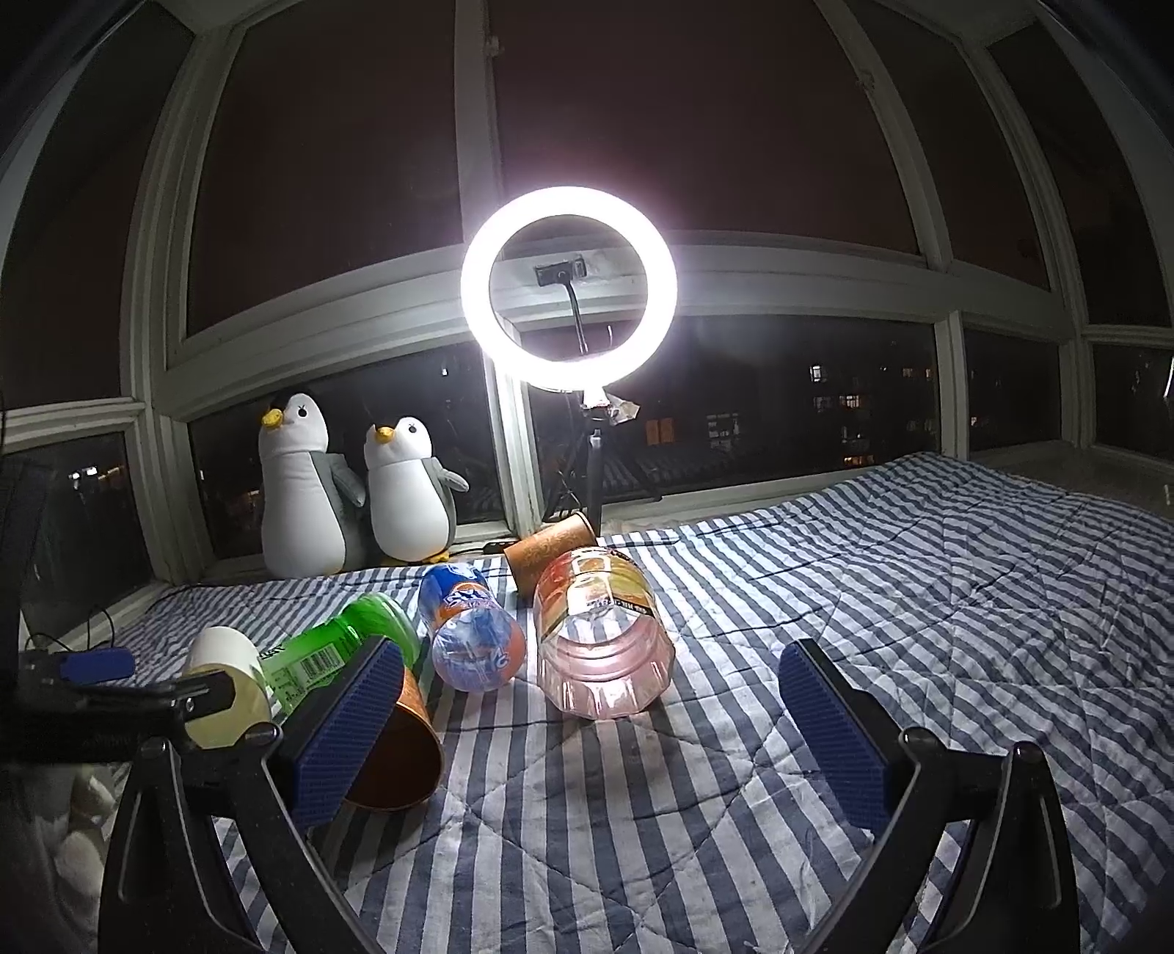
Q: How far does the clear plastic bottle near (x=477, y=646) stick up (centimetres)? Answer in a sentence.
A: I'd say 6.0 cm.
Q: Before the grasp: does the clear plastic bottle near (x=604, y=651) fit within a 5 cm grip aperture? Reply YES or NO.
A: NO
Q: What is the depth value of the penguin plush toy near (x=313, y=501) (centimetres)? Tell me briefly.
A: 55.1 cm from the camera.
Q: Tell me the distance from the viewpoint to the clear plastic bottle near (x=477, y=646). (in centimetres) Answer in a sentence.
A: That's 29.0 cm.
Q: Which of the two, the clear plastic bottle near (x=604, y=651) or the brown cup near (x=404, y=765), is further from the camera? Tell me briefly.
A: Probably the clear plastic bottle.
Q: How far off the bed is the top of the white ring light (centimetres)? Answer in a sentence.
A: It reaches 41.5 cm.
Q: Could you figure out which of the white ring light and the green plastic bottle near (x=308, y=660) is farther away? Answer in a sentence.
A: That would be the white ring light.
